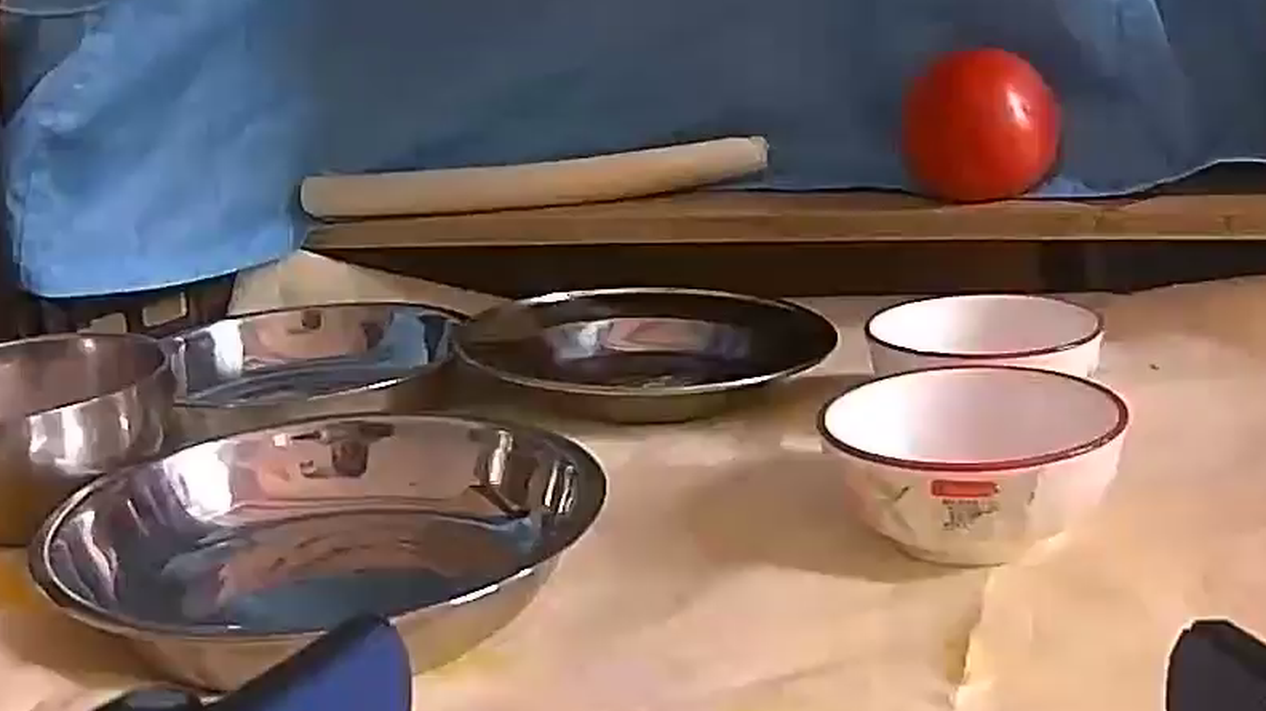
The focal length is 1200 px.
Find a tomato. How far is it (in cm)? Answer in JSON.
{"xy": [979, 125], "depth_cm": 48.4}
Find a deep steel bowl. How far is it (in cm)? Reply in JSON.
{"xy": [8, 424], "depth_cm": 33.5}
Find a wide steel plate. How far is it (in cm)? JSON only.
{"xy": [320, 529], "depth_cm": 36.0}
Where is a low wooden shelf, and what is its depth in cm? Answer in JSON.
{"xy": [1015, 208], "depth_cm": 50.1}
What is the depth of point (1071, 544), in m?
0.26
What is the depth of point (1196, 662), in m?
0.11
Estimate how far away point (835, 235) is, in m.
0.52
